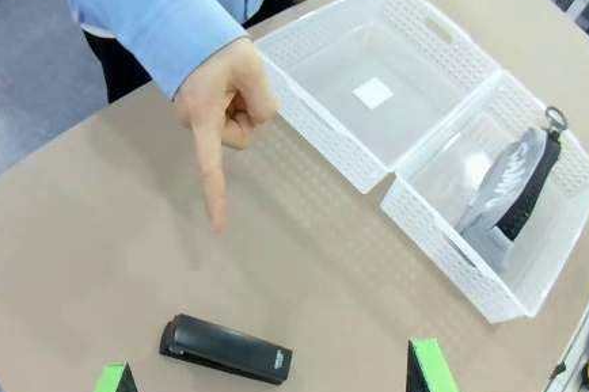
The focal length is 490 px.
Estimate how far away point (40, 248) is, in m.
0.477
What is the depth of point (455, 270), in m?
0.505
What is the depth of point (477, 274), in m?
0.476
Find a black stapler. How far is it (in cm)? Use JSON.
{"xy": [227, 349], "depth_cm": 41.3}
